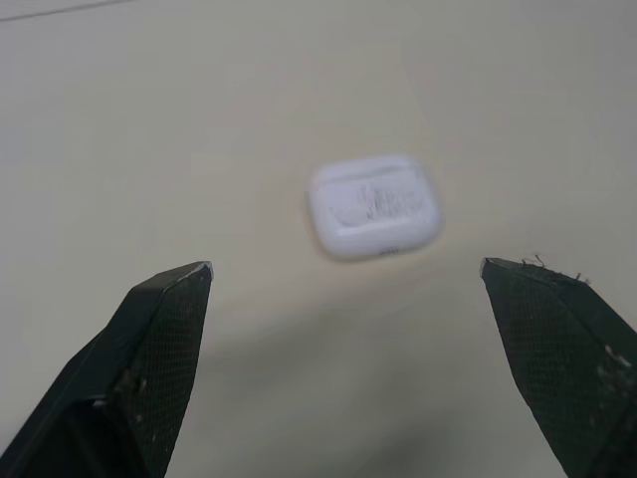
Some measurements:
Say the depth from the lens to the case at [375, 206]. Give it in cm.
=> About 16.4 centimetres
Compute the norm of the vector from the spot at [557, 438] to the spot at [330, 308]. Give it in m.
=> About 0.085 metres
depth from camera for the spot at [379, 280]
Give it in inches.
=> About 6.1 inches
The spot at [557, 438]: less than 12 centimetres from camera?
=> Yes
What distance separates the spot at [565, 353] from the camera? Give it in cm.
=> About 6.8 centimetres
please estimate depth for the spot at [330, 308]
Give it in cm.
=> About 14.5 centimetres
